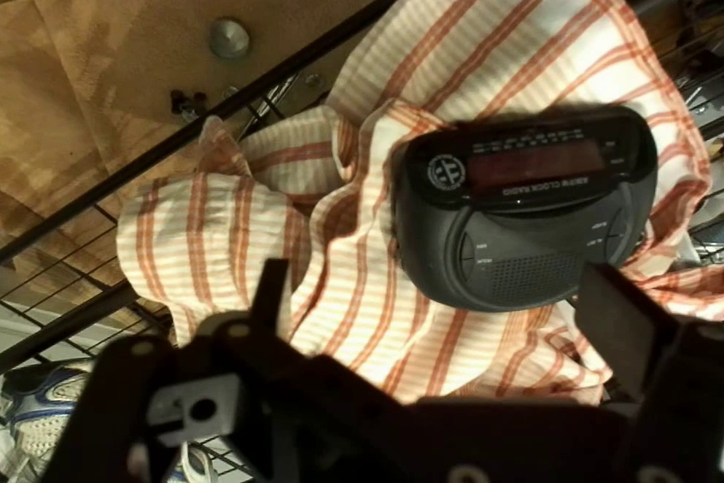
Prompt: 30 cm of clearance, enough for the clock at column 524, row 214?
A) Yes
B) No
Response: A

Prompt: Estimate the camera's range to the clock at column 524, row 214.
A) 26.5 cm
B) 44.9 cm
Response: A

